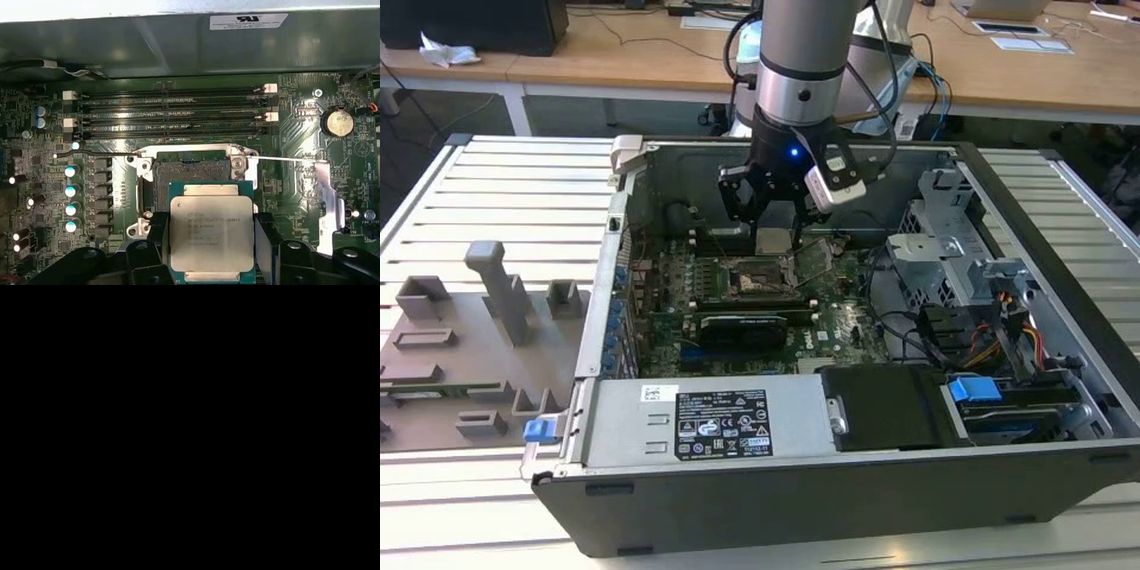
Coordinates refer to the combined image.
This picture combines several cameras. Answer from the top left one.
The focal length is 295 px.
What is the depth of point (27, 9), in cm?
8.1
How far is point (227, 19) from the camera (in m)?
0.116
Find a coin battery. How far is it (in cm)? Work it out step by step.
Position in the image: (339, 121)
Edge pixels: (336, 105), (336, 137)
Span in pixels = 137 - 105 = 32 px
Real span ~ 2.4 cm
Depth = focal length * real span / span in pixels = 295 * 2.4 / 32 = 22.1 cm
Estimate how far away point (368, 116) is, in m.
0.224
